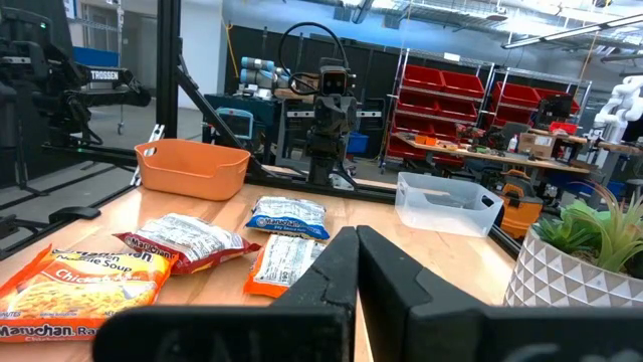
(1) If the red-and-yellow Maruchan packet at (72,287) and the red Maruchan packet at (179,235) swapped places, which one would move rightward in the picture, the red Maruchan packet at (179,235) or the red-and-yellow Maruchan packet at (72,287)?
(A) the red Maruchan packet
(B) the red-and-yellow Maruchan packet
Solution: (B)
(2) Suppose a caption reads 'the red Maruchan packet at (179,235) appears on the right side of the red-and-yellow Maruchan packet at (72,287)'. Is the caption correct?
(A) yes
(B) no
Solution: (A)
